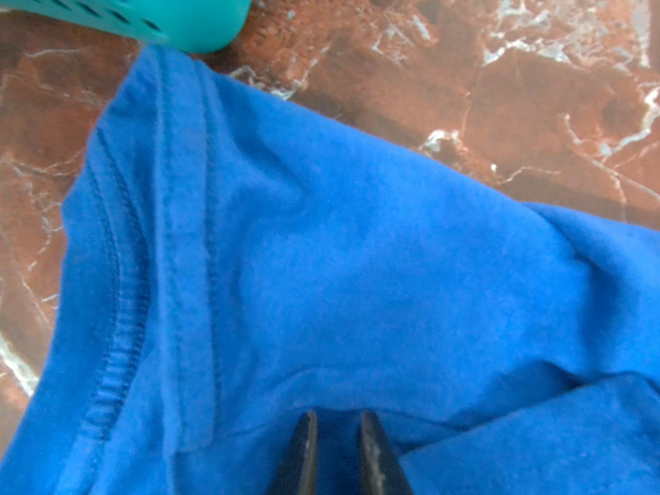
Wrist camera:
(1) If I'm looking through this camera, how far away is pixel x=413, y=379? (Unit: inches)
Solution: About 3.7 in
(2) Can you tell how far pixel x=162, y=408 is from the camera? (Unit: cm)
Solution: About 9.4 cm
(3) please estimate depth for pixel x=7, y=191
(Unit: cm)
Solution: About 11.6 cm
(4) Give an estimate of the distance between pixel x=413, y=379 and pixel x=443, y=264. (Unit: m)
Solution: About 0.034 m
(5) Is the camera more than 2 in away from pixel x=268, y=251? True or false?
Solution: True
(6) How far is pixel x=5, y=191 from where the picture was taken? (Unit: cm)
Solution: About 11.6 cm
